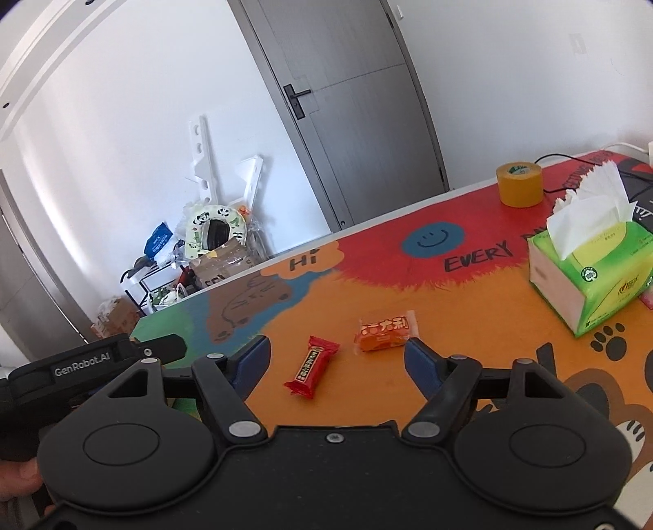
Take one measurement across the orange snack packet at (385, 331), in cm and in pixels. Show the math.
Actual span ≈ 6.3 cm
Opposite edges: (355, 337), (417, 325)
Span in pixels = √((417 - 355)² + (337 - 325)²) = 63 px
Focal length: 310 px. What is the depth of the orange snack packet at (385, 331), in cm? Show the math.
Distance from the camera = focal length · actual span / span in pixels = 310 · 6.3 / 63 = 31.0 cm
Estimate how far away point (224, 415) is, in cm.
6.1
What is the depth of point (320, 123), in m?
1.668
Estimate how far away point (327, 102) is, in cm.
160.7
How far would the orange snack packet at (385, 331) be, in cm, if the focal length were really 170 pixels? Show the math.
Distance from the camera = focal length · actual span / span in pixels = 170 · 6.3 / 63 = 17.0 cm
